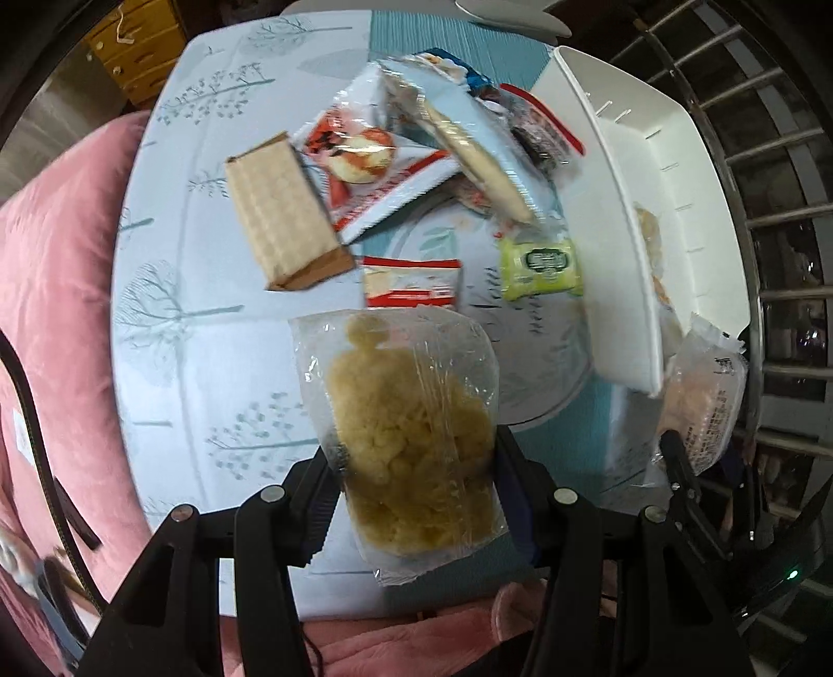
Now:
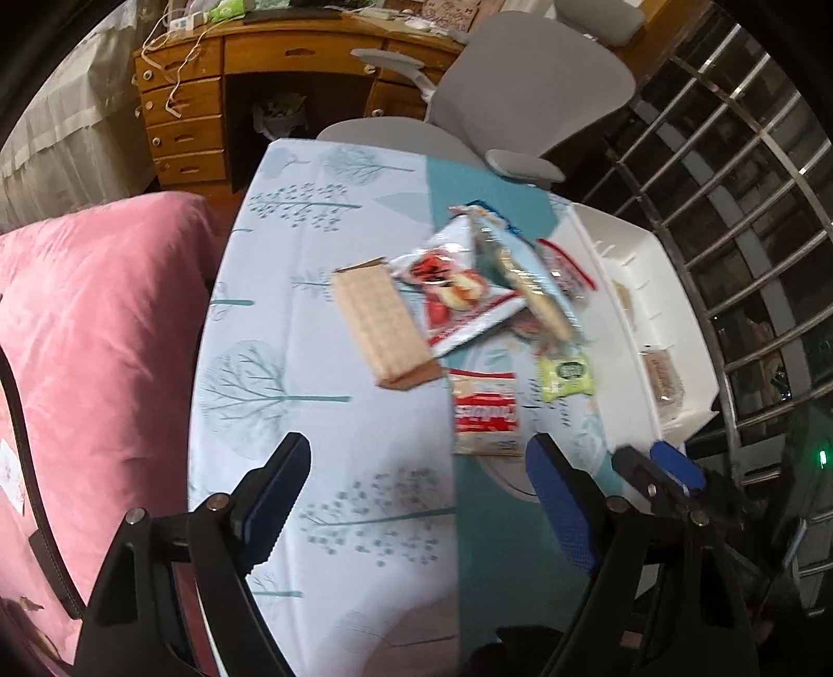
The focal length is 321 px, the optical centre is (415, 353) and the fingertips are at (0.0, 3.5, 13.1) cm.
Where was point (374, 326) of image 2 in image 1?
[263, 219]
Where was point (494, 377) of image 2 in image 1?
[428, 267]
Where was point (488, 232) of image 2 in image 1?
[399, 75]
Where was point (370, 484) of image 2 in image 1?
[268, 405]
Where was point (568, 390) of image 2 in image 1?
[540, 287]
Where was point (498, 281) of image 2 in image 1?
[419, 138]
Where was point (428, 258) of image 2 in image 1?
[322, 123]
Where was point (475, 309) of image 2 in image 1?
[384, 179]
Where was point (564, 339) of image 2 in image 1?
[520, 218]
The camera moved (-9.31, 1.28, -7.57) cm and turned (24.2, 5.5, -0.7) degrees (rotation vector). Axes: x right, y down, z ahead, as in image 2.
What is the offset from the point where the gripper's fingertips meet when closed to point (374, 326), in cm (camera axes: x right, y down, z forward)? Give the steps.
Match in image 1: (263, 219)
Lens distortion: too large to triangulate
Depth by eye ≈ 28.7 cm
Right of the camera = (x - centre x) * depth / focal length = (374 - 415) * 28.7 / 321 = -3.7 cm
Down from the camera = (y - centre y) * depth / focal length = (326 - 353) * 28.7 / 321 = -2.4 cm
Offset = (right, down, depth) - fingertips = (-3.7, -2.4, 28.7) - (0.0, 3.5, 13.1) = (-3.7, -5.9, 15.6) cm
Is that point where the fingertips would close? no
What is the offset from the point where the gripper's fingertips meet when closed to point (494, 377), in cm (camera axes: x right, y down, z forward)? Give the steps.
Match in image 1: (428, 267)
Lens distortion: small
Corrected for the turn = (428, 267) rotated by (-24.2, -5.5, 0.7) degrees = (397, 405)
Disparity in x = 397 - 494 = -97 px
Pixels from centre = 397 - 415 = -18 px
Depth = (focal length * move right - pixels from centre * move ahead) / disparity = (321 * (-9.31) - (-18) * (-7.57)) / (-97) = (-2988.51 - 136.26) / (-97) = -3124.77 / (-97) = 32.2 cm
Right of the camera ≈ 8.2 cm
Down from the camera ≈ 2.5 cm
Offset = (right, down, depth) - fingertips = (8.2, 2.5, 32.2) - (0.0, 3.5, 13.1) = (8.2, -1.0, 19.1) cm
Is that point where the fingertips would close? no
